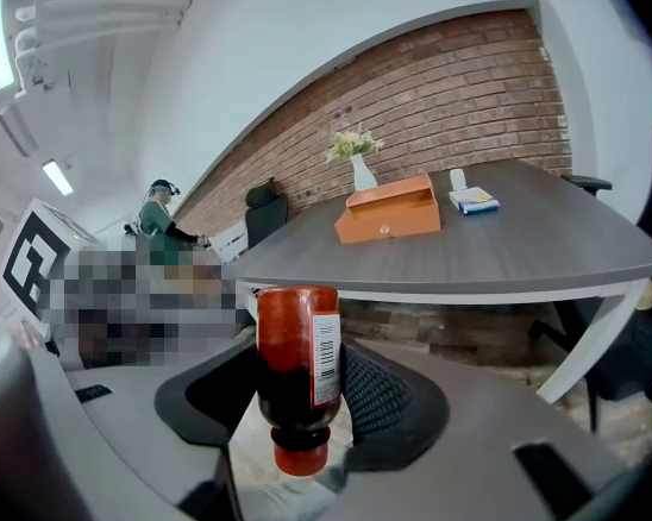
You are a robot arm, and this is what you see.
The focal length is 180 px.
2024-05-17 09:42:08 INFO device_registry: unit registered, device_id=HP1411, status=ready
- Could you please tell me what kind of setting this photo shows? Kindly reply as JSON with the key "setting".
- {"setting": "indoor office or workspace"}
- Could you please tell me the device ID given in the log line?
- The device ID in the log line is HP1411.
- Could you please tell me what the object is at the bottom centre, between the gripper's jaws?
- An upside-down bottle with a red cap
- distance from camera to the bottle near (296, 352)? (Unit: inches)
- About 3.1in.
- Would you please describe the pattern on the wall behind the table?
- The wall has a pattern of reddish-brown bricks laid in rows with lighter mortar lines.
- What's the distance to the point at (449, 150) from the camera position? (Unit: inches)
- About 26.6in.
